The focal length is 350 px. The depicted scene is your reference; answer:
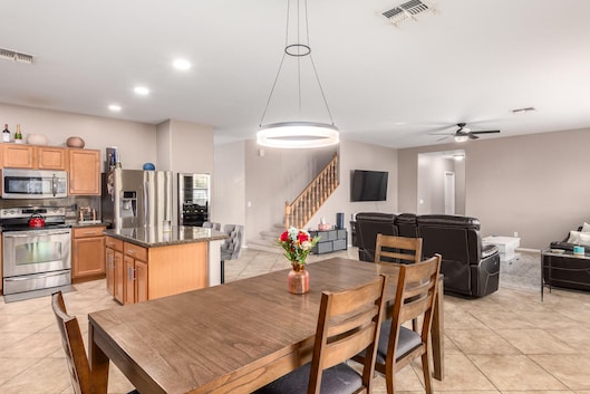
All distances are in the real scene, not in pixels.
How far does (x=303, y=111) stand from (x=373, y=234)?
230 cm

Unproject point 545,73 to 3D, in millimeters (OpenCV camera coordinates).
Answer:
(2897, -1429, 3845)

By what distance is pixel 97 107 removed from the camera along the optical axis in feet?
18.2

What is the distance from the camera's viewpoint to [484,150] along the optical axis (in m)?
8.64

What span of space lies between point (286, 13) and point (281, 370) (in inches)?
96.0

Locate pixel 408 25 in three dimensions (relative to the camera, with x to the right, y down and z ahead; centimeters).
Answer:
(94, -142, 280)

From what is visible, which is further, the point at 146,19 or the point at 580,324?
the point at 580,324

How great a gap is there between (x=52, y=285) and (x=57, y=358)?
251 cm

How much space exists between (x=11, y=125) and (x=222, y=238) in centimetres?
408

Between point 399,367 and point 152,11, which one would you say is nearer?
point 399,367

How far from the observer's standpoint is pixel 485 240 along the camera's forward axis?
632cm

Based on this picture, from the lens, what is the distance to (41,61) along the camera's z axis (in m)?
3.69

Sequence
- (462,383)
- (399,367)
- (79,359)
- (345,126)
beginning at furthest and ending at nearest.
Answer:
(345,126), (462,383), (399,367), (79,359)

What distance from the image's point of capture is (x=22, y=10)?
106 inches

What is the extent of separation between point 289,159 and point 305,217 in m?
1.80

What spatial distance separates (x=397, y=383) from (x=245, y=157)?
6.81 meters

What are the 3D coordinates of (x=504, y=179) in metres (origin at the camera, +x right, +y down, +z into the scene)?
(5.20, -0.44, 8.33)

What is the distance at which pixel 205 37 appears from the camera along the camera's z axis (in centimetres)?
309

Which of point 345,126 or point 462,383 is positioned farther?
point 345,126

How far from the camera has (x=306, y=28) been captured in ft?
9.45

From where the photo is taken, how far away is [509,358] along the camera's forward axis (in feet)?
9.22

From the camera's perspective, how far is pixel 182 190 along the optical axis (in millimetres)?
6350

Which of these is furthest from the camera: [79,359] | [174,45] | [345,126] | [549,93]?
[345,126]
